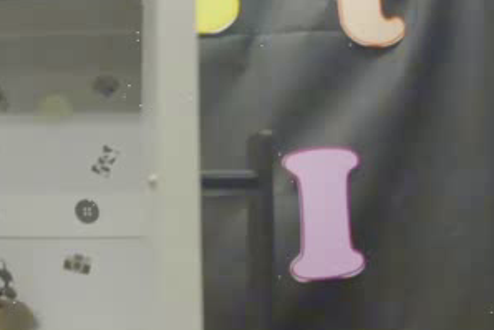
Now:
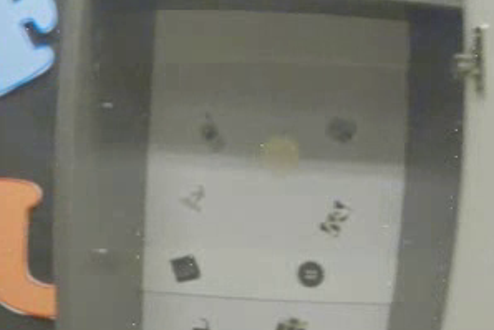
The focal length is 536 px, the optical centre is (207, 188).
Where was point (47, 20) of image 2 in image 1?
out of view
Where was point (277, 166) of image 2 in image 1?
[48, 122]
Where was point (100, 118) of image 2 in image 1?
out of view
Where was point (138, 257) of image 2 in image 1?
out of view
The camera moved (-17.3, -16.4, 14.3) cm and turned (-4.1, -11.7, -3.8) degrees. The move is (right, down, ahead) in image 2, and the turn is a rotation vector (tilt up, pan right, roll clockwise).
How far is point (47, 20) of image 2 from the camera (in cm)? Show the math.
Match in image 1: out of view, so can't triangulate
Estimated depth ~ 94.6 cm
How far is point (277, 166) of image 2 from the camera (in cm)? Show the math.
Match in image 1: (48, 122)
Lens distortion: too large to triangulate
Estimated depth ~ 73.4 cm
